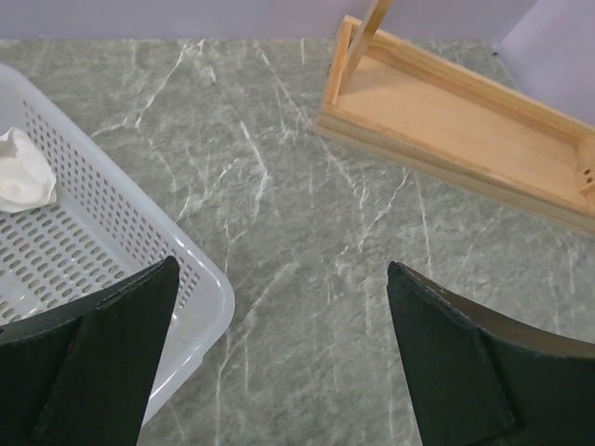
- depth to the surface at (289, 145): 21.3 inches
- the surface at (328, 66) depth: 25.1 inches
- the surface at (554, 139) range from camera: 29.3 inches
